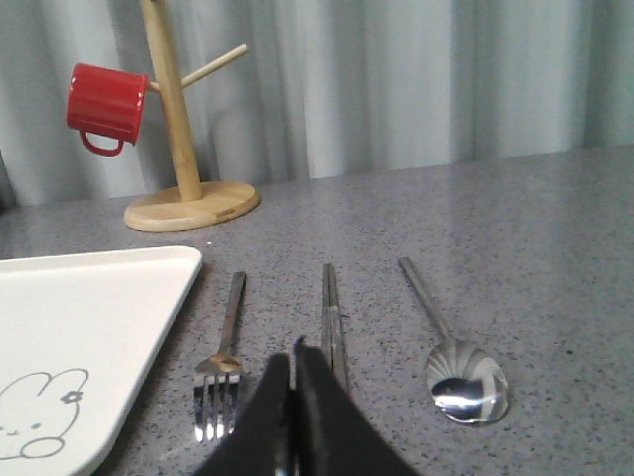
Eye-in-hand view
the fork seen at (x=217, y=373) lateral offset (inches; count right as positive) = -1.5
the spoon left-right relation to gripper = right
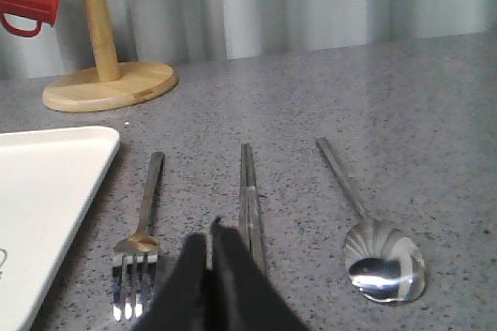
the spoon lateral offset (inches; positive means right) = 3.3
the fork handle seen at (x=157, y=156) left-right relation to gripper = left
